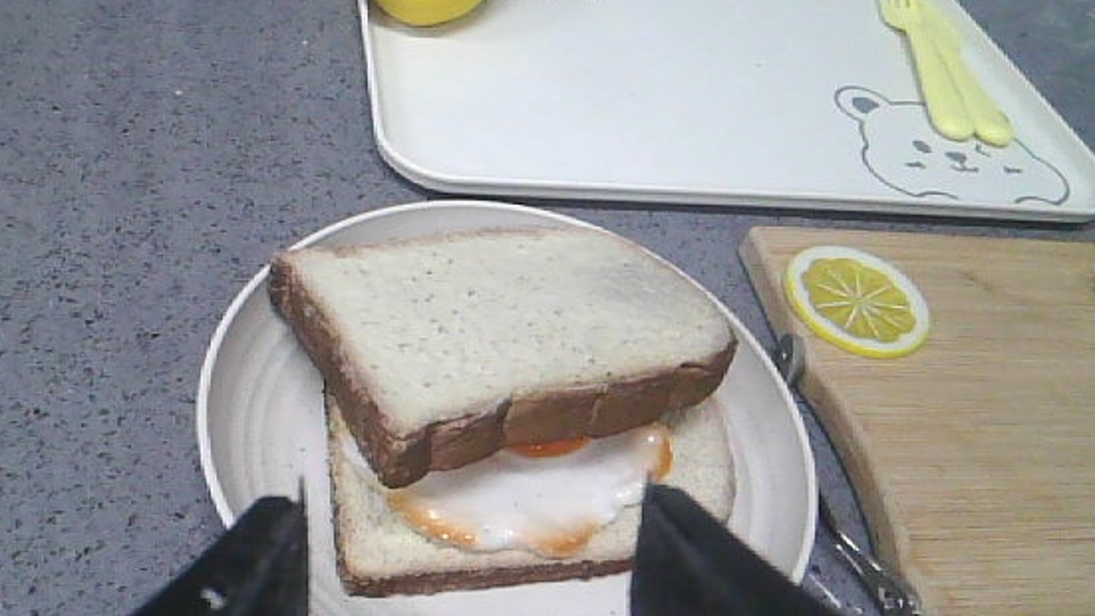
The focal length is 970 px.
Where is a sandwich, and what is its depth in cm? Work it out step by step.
Position in the image: (519, 374)
Opposite edges: (328, 424), (718, 385)
Size in pixels = √((718 - 328)² + (424 - 385)²) = 392 px
True size ≈ 12.5 cm
Depth = focal length × true size / size in pixels = 970 × 12.5 / 392 = 30.9 cm
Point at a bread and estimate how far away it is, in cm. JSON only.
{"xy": [458, 348], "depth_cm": 29.5}
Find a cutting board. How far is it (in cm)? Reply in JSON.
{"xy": [966, 440], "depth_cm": 35.7}
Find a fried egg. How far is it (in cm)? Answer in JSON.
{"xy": [541, 497], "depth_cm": 29.9}
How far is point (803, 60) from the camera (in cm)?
55.3
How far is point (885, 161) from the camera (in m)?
0.50
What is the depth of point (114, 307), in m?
0.35
